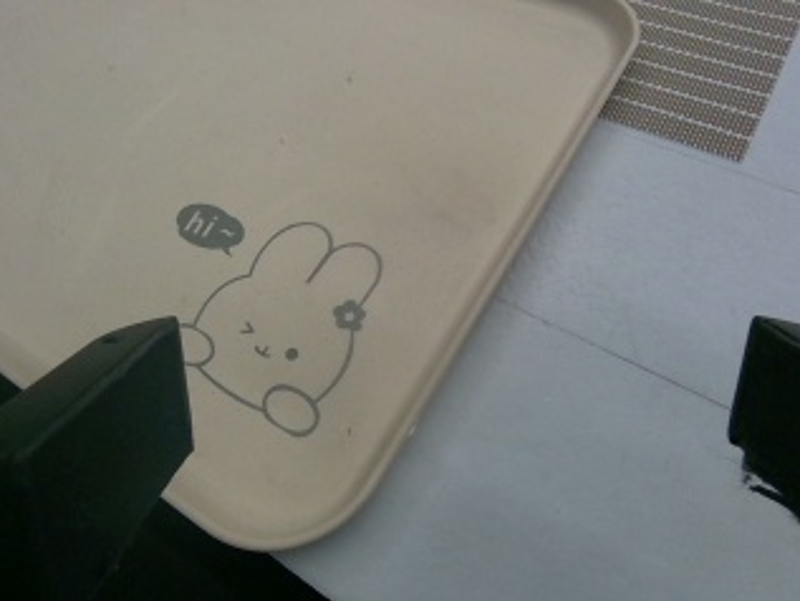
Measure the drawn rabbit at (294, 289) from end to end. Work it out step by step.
Real size ≈ 7.1 cm
Edges: (236, 399), (326, 230)
Apparent size = √((326 - 236)² + (399 - 230)²) = 191 px
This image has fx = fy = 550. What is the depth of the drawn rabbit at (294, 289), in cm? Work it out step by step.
Distance = focal length · real size / apparent size = 550 · 7.1 / 191 = 20.4 cm
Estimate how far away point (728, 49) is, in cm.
23.8
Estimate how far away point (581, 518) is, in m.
0.160
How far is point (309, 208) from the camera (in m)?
0.218
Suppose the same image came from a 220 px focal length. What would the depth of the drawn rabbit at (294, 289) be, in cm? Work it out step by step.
Distance = focal length · real size / apparent size = 220 · 7.1 / 191 = 8.2 cm
